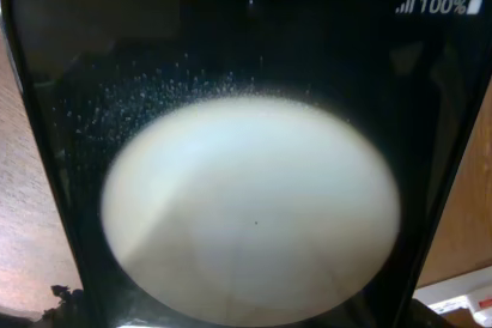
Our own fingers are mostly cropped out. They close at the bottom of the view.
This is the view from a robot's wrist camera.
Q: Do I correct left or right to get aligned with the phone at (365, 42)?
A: Right, that's it.
